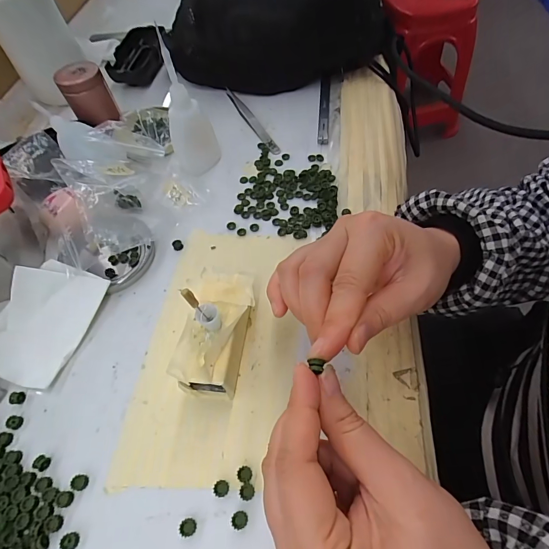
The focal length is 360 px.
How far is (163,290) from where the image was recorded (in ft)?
0.981

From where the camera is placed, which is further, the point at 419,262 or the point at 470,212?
the point at 470,212

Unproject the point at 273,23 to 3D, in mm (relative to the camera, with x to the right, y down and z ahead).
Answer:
(-1, -272, 389)

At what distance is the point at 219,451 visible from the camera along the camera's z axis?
22.9cm

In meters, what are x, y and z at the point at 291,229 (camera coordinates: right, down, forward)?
(0.016, -0.040, 0.319)

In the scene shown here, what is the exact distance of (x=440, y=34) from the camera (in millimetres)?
1241

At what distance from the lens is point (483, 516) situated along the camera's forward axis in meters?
0.177

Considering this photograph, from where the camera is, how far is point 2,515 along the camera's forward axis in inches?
8.61

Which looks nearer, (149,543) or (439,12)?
(149,543)

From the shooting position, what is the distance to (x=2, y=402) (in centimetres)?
26.0

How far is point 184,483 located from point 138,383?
0.076 metres

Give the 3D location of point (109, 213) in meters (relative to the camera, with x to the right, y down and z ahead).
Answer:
(-0.149, -0.055, 0.334)

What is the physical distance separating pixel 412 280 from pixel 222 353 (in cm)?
12.4

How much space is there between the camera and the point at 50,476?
0.231m

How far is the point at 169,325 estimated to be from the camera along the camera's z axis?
282 millimetres

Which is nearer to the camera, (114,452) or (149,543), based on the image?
(149,543)

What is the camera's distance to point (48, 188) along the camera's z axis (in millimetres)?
353

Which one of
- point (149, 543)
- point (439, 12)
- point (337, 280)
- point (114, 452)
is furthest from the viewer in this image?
point (439, 12)

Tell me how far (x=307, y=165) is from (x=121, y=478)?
11.90 inches

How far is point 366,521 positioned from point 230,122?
40.7 centimetres

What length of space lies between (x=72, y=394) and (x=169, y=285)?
0.337 feet

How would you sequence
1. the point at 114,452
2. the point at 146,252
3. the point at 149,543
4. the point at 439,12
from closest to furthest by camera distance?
the point at 149,543, the point at 114,452, the point at 146,252, the point at 439,12
